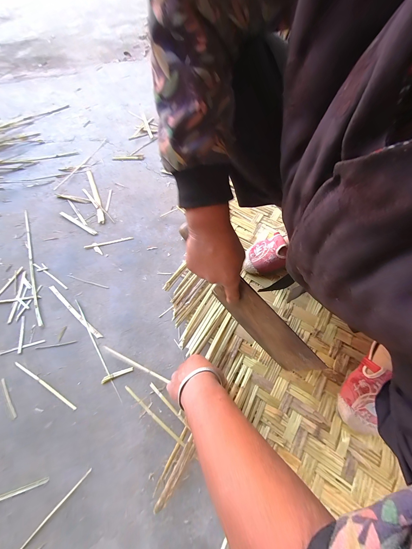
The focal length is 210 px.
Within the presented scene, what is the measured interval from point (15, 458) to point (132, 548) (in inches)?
9.58

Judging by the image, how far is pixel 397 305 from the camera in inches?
4.02

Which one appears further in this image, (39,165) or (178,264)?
(39,165)

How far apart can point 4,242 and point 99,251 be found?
0.935 feet

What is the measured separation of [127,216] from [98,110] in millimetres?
749

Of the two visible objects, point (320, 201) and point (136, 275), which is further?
point (136, 275)

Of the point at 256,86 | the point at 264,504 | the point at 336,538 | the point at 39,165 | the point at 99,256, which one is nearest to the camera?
the point at 336,538

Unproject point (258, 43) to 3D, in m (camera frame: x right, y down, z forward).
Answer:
(0.053, -0.234, 0.217)

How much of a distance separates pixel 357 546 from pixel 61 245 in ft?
2.393

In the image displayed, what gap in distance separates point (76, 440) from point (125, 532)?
0.505 ft

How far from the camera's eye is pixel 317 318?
46.9cm

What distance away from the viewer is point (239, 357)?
16.93 inches

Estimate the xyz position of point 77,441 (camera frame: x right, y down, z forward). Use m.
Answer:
(-0.227, 0.297, 0.372)

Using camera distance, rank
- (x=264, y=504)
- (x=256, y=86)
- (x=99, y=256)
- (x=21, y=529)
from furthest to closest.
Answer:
1. (x=99, y=256)
2. (x=21, y=529)
3. (x=256, y=86)
4. (x=264, y=504)

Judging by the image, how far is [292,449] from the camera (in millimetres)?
359

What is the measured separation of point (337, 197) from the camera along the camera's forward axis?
11.3cm

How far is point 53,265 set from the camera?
0.571m

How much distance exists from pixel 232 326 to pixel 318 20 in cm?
42.2

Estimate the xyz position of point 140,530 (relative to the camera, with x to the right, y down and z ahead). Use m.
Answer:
(-0.099, 0.387, 0.317)

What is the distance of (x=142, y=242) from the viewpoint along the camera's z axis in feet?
1.969

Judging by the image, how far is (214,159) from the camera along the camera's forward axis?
23.1 centimetres

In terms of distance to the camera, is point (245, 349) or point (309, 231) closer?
point (309, 231)

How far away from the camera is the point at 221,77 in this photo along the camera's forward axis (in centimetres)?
20.8
